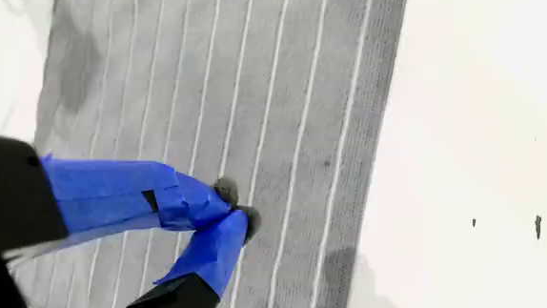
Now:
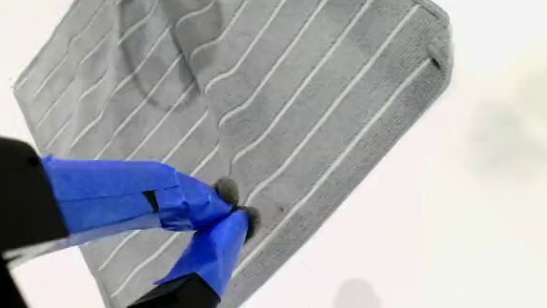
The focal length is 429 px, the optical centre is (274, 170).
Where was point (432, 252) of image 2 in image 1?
out of view
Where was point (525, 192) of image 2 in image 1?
out of view
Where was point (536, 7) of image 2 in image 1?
out of view
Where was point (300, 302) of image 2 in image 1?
out of view
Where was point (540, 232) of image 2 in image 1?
out of view
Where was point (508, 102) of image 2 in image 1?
out of view
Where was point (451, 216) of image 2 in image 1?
out of view
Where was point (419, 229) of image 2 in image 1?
out of view
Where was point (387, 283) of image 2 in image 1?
out of view
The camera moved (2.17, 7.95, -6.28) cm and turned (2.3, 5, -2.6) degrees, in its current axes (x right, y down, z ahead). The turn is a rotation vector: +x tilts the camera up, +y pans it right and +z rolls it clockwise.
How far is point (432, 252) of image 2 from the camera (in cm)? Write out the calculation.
Same point in image 1: out of view, so can't triangulate
Depth by eye: about 22.2 cm
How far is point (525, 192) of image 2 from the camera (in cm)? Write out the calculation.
Same point in image 1: out of view, so can't triangulate
Depth by eye: about 20.7 cm
